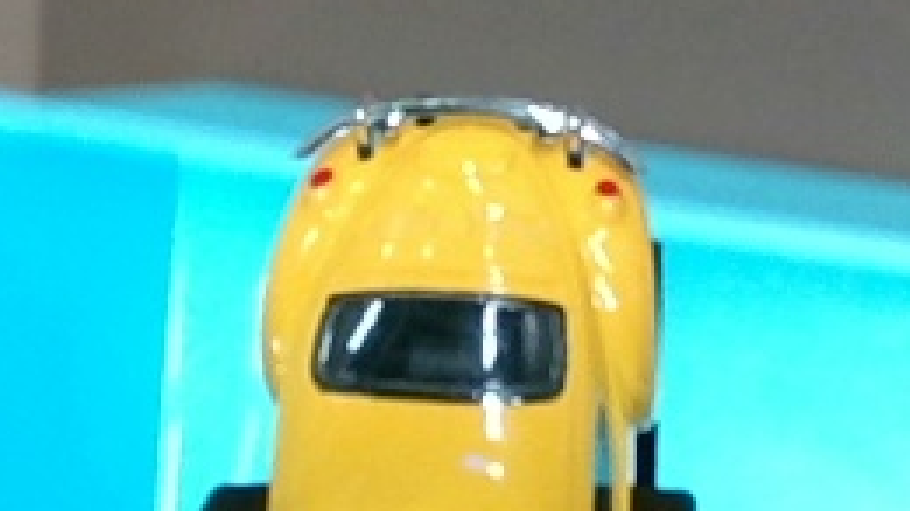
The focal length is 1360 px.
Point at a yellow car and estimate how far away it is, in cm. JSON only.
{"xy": [463, 260], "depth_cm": 15.2}
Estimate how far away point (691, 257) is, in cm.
33.4
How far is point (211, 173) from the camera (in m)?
0.36
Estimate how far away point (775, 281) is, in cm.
33.0
